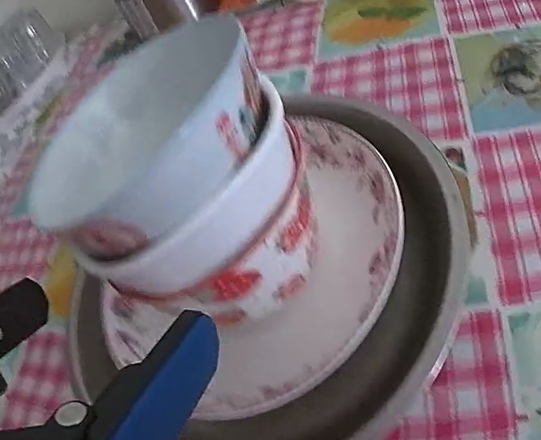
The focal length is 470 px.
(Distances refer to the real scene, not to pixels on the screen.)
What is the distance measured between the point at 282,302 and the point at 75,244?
103 millimetres

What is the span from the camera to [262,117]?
0.583 feet

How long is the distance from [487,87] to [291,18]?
0.797 ft

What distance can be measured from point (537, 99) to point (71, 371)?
35.5cm

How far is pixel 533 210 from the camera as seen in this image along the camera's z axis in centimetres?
24.1

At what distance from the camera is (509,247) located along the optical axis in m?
0.237

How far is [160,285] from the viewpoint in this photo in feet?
0.587

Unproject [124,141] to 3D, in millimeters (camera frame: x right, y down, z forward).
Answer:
(-72, -35, 216)

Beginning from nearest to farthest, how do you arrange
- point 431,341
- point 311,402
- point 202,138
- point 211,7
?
point 202,138 → point 431,341 → point 311,402 → point 211,7

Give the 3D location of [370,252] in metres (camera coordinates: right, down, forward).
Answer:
(0.049, 0.016, 0.227)

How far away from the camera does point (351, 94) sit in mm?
365

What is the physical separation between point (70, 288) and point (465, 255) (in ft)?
1.054

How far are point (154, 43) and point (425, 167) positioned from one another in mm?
148

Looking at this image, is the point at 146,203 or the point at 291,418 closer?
the point at 146,203

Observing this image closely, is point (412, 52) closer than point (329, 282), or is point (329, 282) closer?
point (329, 282)

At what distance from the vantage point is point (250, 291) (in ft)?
0.646

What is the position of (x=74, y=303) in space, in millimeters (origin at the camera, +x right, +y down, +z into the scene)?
(-125, 52, 273)

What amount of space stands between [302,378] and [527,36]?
323 mm

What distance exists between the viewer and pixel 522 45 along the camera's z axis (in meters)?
0.320

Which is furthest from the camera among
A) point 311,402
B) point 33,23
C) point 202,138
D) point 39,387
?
point 33,23

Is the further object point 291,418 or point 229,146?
point 291,418

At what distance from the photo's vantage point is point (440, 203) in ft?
0.658

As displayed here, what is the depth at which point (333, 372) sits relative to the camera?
0.187 m
